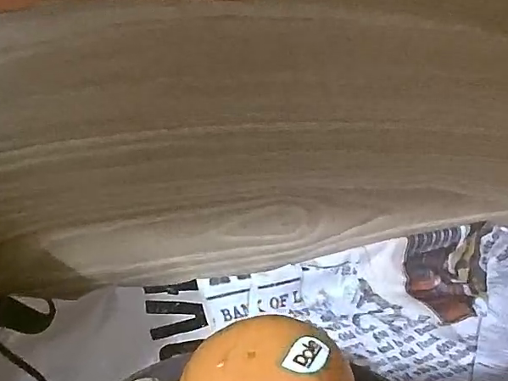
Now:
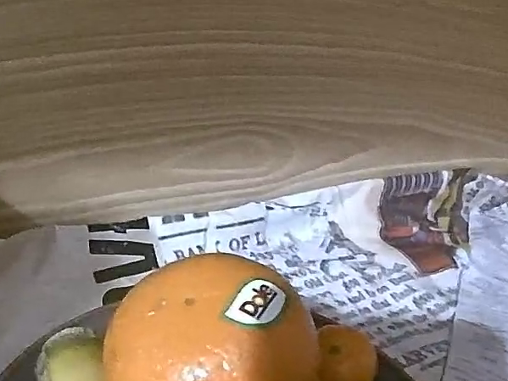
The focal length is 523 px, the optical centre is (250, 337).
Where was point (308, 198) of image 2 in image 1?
[338, 259]
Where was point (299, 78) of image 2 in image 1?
[328, 151]
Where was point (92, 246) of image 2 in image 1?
[148, 306]
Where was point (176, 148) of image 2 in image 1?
[221, 218]
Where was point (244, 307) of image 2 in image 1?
[297, 359]
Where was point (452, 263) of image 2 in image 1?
[471, 312]
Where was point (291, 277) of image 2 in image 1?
[327, 331]
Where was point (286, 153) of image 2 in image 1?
[318, 219]
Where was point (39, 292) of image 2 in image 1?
[102, 347]
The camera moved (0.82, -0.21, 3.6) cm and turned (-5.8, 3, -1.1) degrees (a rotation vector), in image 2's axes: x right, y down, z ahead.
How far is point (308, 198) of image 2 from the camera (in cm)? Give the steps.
In image 1: (338, 259)
Lens distortion: small
Without the rotation = (338, 259) rotated by (5.8, -3, 1.1) degrees = (314, 206)
Disparity in y = 206 - 198 = 8 px, too small to triangulate
Depth ≈ 34.0 cm
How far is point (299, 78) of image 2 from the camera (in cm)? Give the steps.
In image 1: (328, 151)
Lens distortion: too large to triangulate
Depth ≈ 28.2 cm
